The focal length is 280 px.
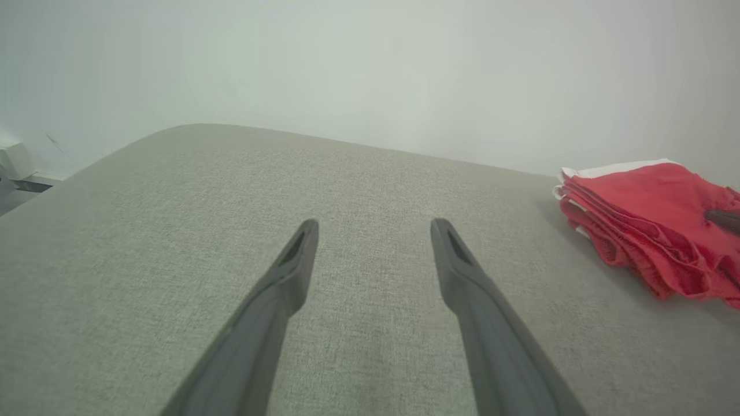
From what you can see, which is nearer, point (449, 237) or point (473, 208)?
point (449, 237)

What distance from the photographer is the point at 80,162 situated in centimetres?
63.8

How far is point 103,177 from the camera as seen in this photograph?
0.277 meters

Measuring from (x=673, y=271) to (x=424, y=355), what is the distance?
23.0 centimetres

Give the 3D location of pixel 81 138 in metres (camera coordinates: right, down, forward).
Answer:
(-0.675, -0.192, 0.605)

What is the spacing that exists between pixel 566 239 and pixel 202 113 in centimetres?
67.8

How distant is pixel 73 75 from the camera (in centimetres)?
53.0

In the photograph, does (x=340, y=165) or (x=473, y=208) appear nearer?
(x=473, y=208)

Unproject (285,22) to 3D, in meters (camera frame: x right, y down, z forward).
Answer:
(-0.156, -0.360, 0.491)

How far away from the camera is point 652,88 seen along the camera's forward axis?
514 mm

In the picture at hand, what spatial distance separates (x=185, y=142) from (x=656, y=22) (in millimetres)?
806

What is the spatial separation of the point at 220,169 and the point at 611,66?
697mm

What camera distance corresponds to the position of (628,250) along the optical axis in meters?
0.245

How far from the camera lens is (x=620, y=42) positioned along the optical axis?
47.9 centimetres

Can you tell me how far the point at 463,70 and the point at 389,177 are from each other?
0.336 m

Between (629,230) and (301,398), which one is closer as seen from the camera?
(301,398)

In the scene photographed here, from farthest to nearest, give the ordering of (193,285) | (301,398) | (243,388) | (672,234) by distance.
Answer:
(672,234) → (193,285) → (301,398) → (243,388)

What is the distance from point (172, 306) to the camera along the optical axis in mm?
174

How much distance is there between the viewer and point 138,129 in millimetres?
592

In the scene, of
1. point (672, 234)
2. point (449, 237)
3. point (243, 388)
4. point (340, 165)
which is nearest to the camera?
point (243, 388)

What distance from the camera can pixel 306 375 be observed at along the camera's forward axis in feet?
0.514

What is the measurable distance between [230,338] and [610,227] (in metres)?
0.325

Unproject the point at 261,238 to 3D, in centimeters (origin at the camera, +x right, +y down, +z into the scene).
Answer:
(-9.0, 1.5, 22.7)
